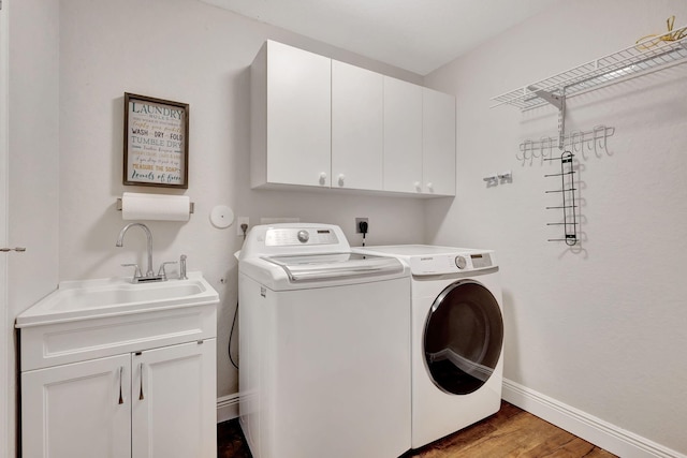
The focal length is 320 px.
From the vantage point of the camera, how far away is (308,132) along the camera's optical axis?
1.78 m

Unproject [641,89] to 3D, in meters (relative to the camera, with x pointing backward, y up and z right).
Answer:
(-1.50, 0.66, 1.41)

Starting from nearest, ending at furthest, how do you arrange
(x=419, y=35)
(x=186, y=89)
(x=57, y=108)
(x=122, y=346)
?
(x=122, y=346) < (x=57, y=108) < (x=186, y=89) < (x=419, y=35)

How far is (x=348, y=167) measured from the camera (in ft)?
6.31

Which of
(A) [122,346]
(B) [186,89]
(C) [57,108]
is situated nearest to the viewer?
(A) [122,346]

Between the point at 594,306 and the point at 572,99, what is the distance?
1129mm

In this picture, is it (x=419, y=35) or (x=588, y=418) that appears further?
(x=419, y=35)

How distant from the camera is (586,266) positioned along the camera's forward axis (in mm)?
1695

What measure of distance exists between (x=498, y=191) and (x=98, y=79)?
7.81 ft

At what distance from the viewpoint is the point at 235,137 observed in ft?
6.28

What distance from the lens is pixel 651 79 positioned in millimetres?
1469

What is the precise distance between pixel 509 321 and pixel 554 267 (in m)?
0.47

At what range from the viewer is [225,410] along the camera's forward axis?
6.12 feet

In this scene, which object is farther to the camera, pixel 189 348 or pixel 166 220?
pixel 166 220

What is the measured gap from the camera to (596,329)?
1.66 meters

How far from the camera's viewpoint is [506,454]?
1570 mm

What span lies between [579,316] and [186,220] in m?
2.20

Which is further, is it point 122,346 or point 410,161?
point 410,161

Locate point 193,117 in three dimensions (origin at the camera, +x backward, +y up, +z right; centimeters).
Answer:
(-179, 63, -85)

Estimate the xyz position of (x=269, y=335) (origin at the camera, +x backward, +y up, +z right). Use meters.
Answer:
(-1.26, -0.42, -0.29)

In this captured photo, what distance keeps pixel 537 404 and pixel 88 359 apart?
2.30 metres

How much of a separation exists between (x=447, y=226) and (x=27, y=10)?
2.51m

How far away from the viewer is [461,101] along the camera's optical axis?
7.83 ft
